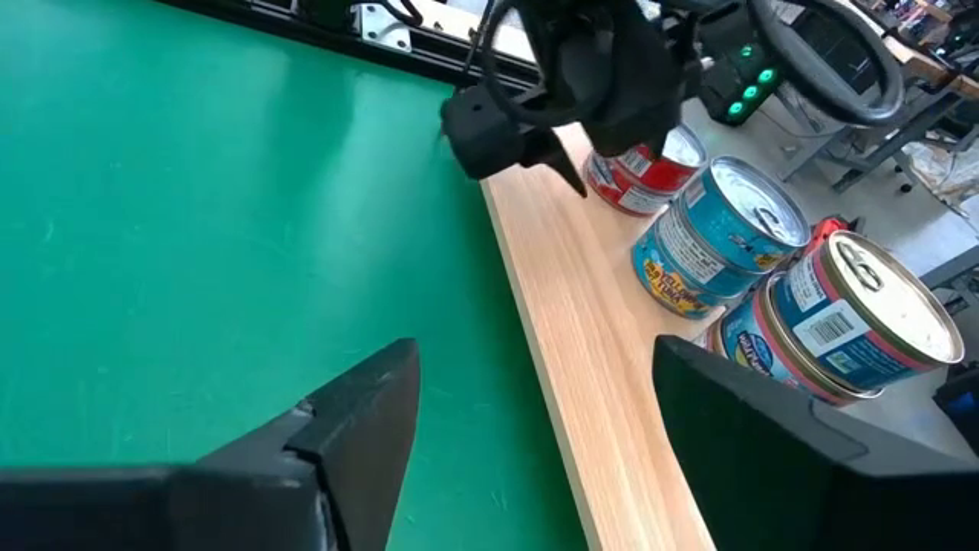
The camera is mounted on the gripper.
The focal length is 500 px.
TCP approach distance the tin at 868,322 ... 128 mm
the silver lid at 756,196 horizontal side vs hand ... right
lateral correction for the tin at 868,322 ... right
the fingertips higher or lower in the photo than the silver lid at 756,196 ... lower
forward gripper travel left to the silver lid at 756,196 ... 252 mm
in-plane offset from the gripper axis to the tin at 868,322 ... 179 mm right / 53 mm down
